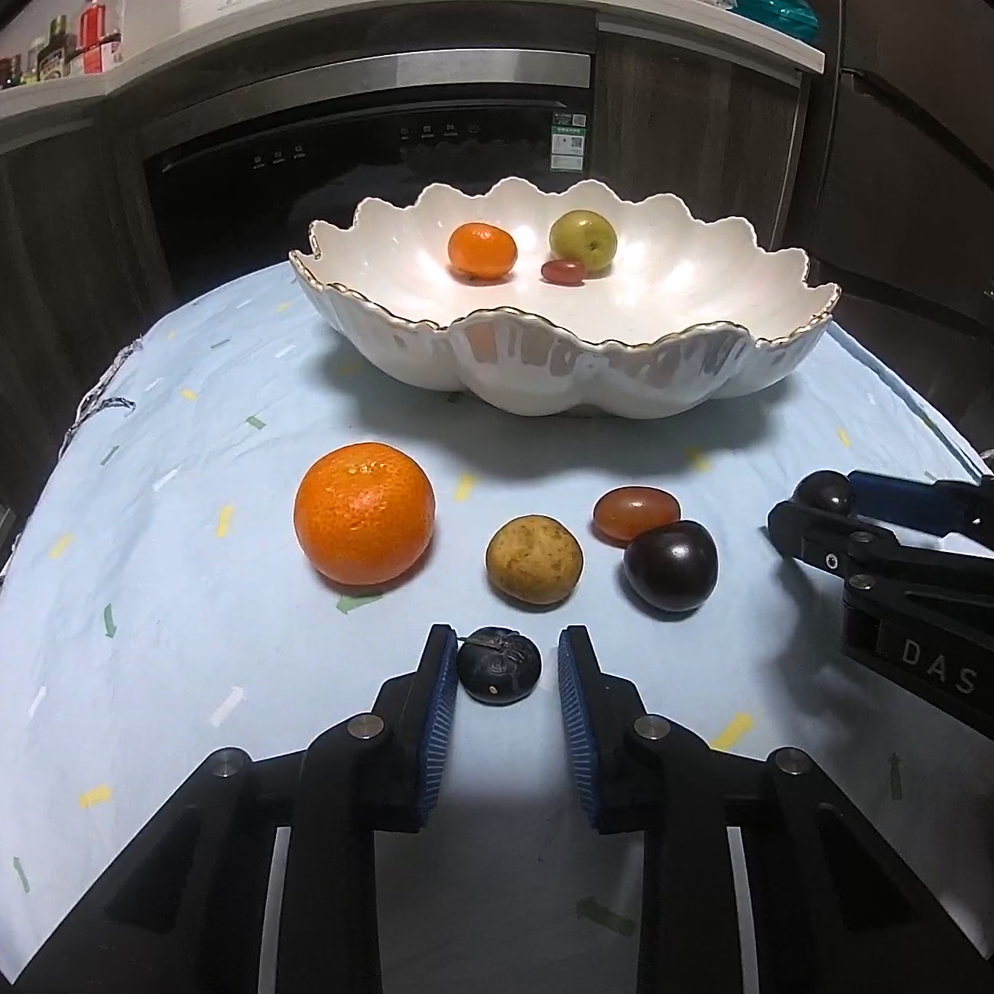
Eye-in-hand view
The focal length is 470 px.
### If pixel rows were numbered from the bottom of the photo upward, which of the small wrinkled dark fruit near 498,661 or the mandarin near 366,505 would sit on a higher-numbered row?
the mandarin

### Treated as a south-up map, would the small wrinkled dark fruit near 498,661 lie to the south of the mandarin near 366,505?
no

### To line the mandarin near 366,505 up vertically with the tan round fruit near 536,560 in the picture, must the mandarin near 366,505 slide to the right?
yes

